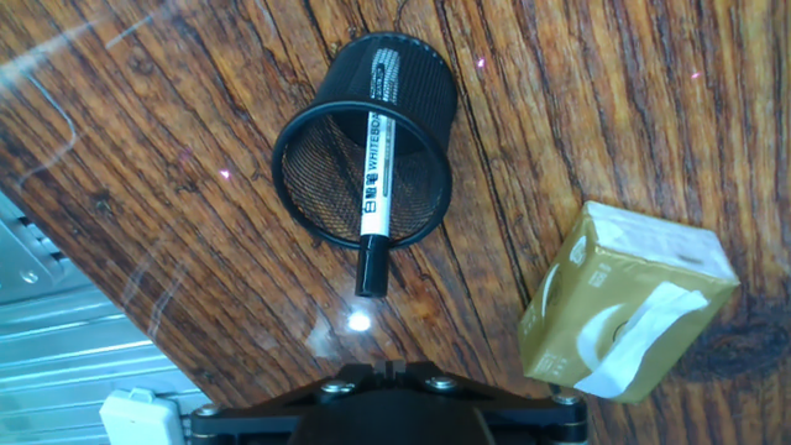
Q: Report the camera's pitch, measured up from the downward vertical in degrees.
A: 40
